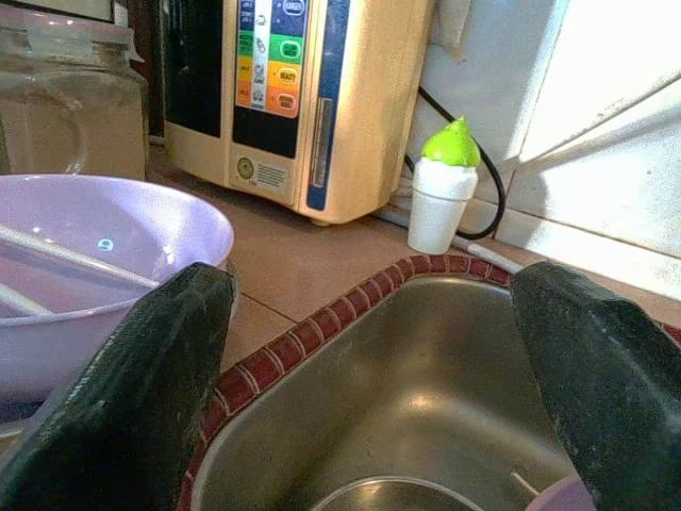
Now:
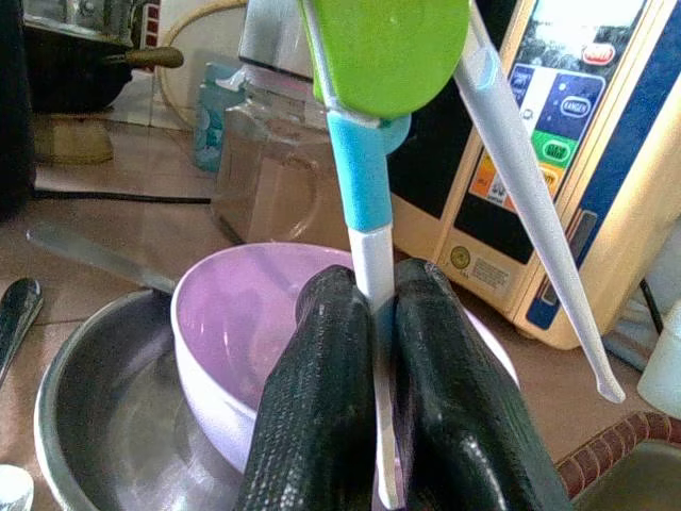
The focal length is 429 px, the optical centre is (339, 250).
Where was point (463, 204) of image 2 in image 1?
[235, 118]
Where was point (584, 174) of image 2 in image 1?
[315, 66]
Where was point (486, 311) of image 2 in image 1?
[281, 211]
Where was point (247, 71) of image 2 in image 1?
out of view
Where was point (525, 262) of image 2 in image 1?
[293, 156]
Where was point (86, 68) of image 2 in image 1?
out of view
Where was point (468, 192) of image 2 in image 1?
[235, 105]
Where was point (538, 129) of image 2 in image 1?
[273, 32]
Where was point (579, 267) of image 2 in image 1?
[330, 147]
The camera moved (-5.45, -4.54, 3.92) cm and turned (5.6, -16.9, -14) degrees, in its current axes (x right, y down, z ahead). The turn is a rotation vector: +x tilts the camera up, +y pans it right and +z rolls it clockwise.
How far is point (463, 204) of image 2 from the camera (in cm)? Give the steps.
Match in image 1: (235, 118)
Lens distortion: small
With the camera's turn undone = (235, 118) rotated by (-5.6, 16.9, 14) degrees = (392, 159)
Disparity in x = 392 - 463 = -71 px
Pixels from centre = 392 - 339 = 53 px
Depth = (focal length * move right - pixels from centre * move ahead) / disparity = (429 * (-5.45) - 53 * 3.92) / (-71) = (-2338.05 - 207.76) / (-71) = -2545.81 / (-71) = 35.9 cm
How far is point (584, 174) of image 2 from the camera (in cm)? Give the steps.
Match in image 1: (315, 66)
Lens distortion: small
With the camera's turn undone = (315, 66) rotated by (-5.6, 16.9, 14) degrees = (482, 122)
Disparity in x = 482 - 584 = -102 px
Pixels from centre = 482 - 339 = 143 px
Depth = (focal length * move right - pixels from centre * move ahead) / disparity = (429 * (-5.45) - 143 * 3.92) / (-102) = (-2338.05 - 560.56) / (-102) = -2898.61 / (-102) = 28.4 cm
